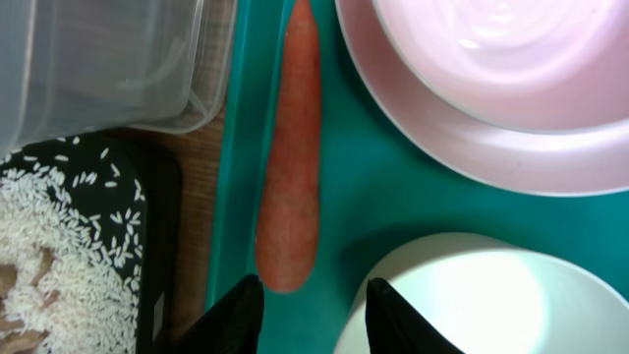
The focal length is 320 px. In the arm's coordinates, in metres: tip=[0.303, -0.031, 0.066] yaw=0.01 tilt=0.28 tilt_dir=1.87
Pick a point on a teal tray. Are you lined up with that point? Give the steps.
Teal tray: pixel (396, 200)
Spot straight below the gripper: (323, 229)
Gap right in the image ~ 0.035 m
Gap up in the image ~ 0.012 m
Image right, in the arm's axes = (cos(yaw), sin(yaw)) = (cos(0.01), sin(0.01)) = (1.000, 0.010)
Image up, in the arm's axes = (-sin(yaw), cos(yaw)) = (-0.010, 1.000)
Move = gap right * image right + gap up * image up = 0.035 * (1.000, 0.010) + 0.012 * (-0.010, 1.000) = (0.035, 0.012) m
Target = tip + move = (0.303, -0.031) + (0.035, 0.012) = (0.338, -0.019) m
Distance to move = sqrt(0.035**2 + 0.012**2) = 0.037 m
Lined up (within 0.02 m)? 0.037 >= 0.02, so no
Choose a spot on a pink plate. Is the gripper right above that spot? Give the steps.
Pink plate: pixel (566, 165)
Spot straight below the gripper: (323, 229)
Gap right in the image ~ 0.102 m
Gap up in the image ~ 0.032 m
Image right, in the arm's axes = (cos(yaw), sin(yaw)) = (cos(0.01), sin(0.01)) = (1.000, 0.010)
Image up, in the arm's axes = (-sin(yaw), cos(yaw)) = (-0.010, 1.000)
Move = gap right * image right + gap up * image up = 0.102 * (1.000, 0.010) + 0.032 * (-0.010, 1.000) = (0.102, 0.033) m
Target = tip + move = (0.303, -0.031) + (0.102, 0.033) = (0.405, 0.002) m
Distance to move = sqrt(0.102**2 + 0.033**2) = 0.107 m
Lined up (within 0.02 m)? 0.107 >= 0.02, so no
